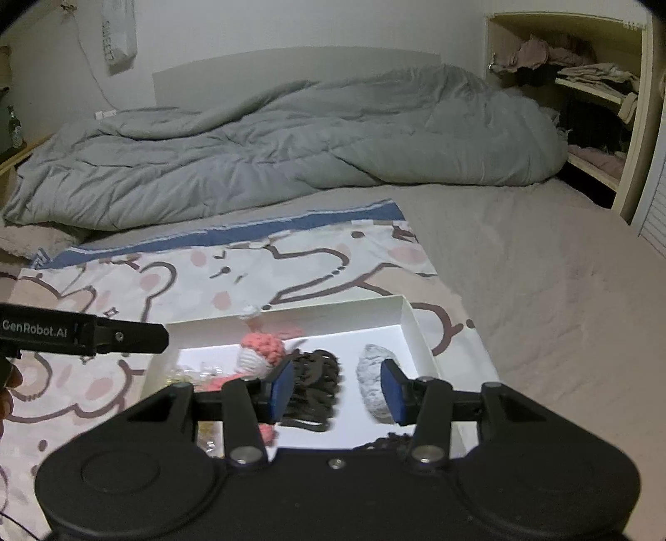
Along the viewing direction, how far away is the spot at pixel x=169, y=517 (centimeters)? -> The camera is 3.4 centimeters from the spot at pixel x=169, y=517.
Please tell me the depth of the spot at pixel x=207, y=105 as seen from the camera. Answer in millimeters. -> 958 millimeters from the camera.
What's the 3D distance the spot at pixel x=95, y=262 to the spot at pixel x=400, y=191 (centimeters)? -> ~72.8 centimeters
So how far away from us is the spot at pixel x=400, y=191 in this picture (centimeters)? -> About 71.8 centimeters from the camera.
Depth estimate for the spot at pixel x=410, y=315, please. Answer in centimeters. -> It's 36.0 centimeters away.
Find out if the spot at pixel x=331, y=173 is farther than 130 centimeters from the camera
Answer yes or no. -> No.
